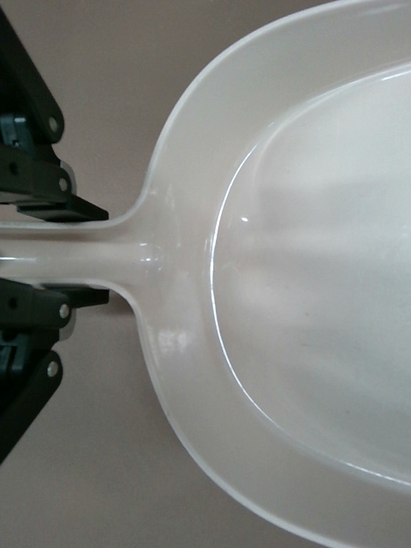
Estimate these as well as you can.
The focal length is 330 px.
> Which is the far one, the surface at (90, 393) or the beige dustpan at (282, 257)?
The surface at (90, 393).
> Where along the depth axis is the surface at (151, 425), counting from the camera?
~19.8cm.
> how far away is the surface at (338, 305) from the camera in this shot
~16.5cm.
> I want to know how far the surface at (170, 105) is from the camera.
~21.2cm.
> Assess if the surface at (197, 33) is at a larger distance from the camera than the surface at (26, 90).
Yes.
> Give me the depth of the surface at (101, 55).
~23.2cm.
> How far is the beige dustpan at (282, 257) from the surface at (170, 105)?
~12.3cm.
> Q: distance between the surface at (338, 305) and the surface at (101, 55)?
~23.0cm.
